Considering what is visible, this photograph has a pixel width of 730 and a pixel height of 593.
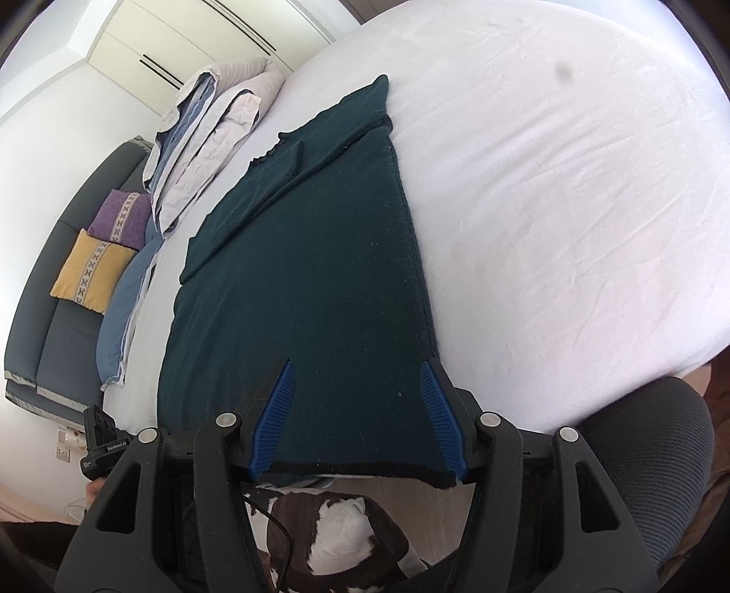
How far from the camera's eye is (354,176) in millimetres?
276

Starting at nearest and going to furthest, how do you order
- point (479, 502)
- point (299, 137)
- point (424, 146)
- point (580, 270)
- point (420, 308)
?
point (479, 502) < point (580, 270) < point (420, 308) < point (424, 146) < point (299, 137)

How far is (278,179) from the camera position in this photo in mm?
378

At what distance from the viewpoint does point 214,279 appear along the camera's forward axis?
1.275 feet

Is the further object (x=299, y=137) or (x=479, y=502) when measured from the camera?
(x=299, y=137)

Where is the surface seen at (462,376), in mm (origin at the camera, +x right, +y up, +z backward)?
(54, -42, -141)

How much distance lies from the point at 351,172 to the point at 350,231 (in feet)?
0.296

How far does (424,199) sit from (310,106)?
549 mm

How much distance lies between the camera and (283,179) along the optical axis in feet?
1.217

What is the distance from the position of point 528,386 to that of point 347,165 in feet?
0.935

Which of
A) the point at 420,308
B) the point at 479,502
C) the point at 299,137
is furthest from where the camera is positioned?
the point at 299,137

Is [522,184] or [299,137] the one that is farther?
[299,137]

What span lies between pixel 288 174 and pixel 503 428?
39.9cm

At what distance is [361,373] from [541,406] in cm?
11.2

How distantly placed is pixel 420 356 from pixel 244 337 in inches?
7.64

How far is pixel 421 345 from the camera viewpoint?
6.38 inches

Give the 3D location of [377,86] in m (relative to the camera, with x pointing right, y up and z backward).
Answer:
(0.024, 0.351, -0.370)

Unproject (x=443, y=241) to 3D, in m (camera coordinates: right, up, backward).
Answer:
(0.054, 0.038, -0.182)

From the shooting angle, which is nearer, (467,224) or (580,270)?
(580,270)

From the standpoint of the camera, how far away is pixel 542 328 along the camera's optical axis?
0.408 ft

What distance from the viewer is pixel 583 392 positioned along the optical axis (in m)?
0.099

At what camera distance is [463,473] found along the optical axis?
0.060 metres

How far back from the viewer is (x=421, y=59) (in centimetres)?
36.0
